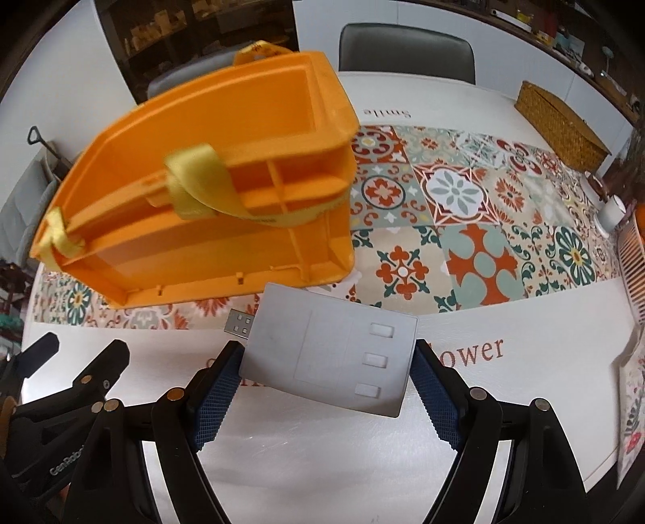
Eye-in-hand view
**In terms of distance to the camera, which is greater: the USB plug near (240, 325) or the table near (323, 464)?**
That would be the table.

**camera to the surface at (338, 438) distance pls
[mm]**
Roughly 166 millimeters.

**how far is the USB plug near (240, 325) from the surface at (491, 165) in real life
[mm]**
Straight line: 380 millimeters.

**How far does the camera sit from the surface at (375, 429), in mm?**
The surface at (375, 429) sits about 167 millimeters away.

